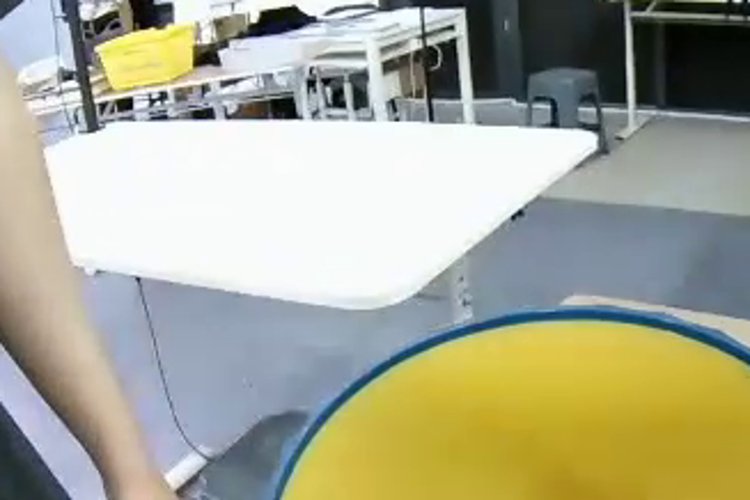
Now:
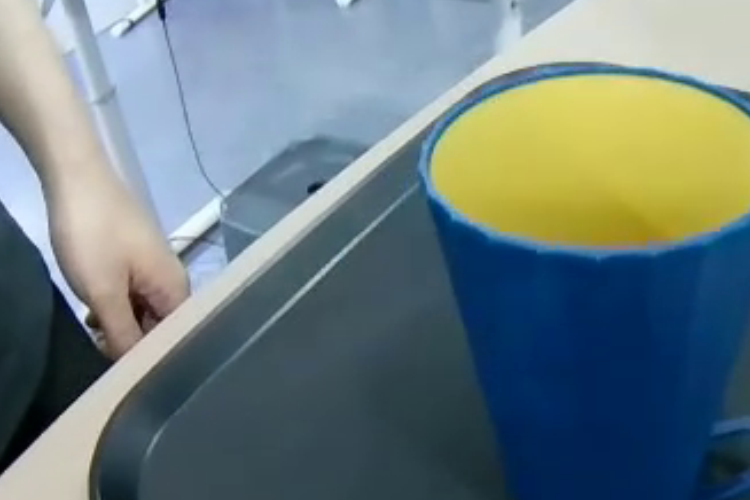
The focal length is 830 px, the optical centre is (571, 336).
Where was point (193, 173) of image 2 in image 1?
[169, 425]
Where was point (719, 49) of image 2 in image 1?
hidden
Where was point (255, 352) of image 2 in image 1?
out of view
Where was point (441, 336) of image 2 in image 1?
out of view
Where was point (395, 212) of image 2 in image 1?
out of view
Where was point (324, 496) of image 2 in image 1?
out of view
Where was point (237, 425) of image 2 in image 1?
out of view
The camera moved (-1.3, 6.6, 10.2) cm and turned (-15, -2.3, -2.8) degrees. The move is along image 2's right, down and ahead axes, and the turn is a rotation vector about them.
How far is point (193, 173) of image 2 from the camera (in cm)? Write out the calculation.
In image 1: (169, 425)
Lens distortion: too large to triangulate
Depth ≈ 203.4 cm
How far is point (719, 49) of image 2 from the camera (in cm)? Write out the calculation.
In image 1: hidden, so can't triangulate
Depth ≈ 48.0 cm
